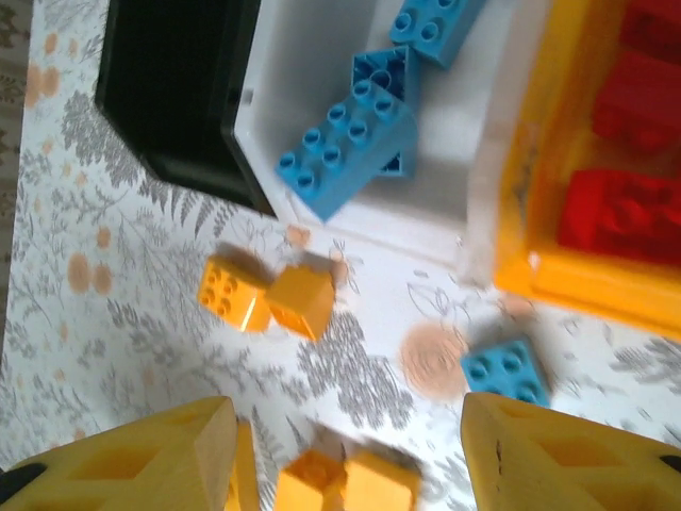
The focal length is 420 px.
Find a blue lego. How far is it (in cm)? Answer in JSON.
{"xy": [342, 153], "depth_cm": 18.4}
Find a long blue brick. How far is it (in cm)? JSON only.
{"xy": [394, 68], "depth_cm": 21.3}
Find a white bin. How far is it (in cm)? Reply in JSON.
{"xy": [305, 39], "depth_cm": 19.7}
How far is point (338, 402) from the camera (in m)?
0.26
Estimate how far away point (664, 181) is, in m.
0.16
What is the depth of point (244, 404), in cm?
29.7
